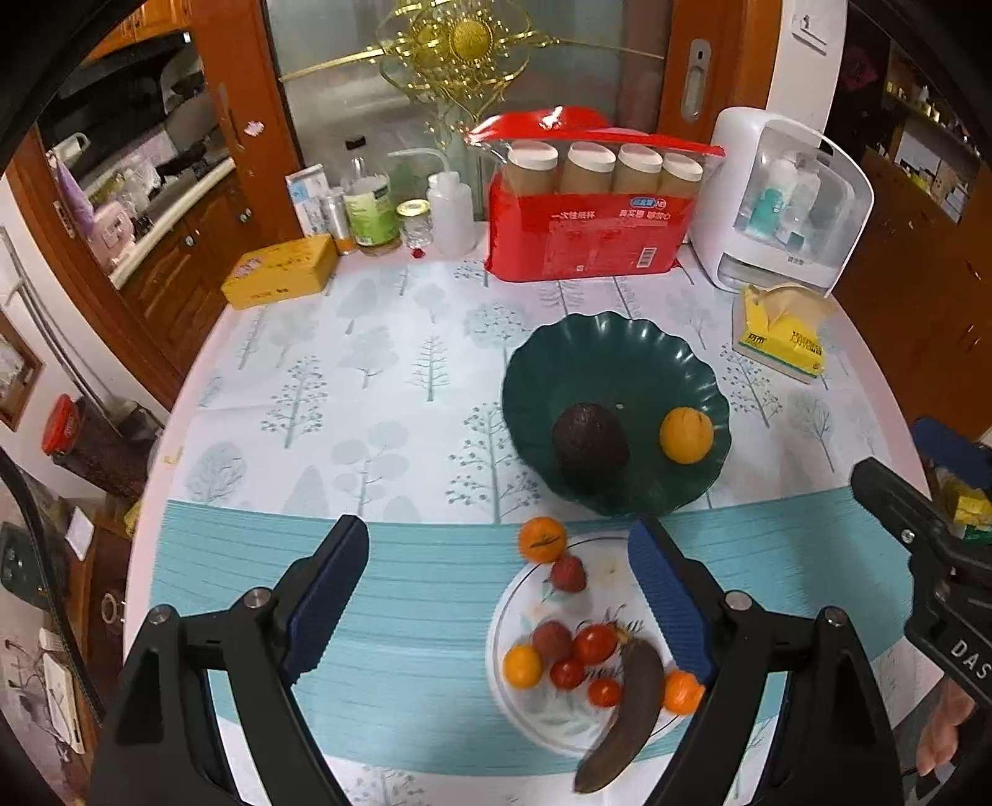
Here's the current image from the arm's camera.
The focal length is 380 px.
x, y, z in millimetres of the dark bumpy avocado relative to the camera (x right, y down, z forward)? [76, 12, 304]
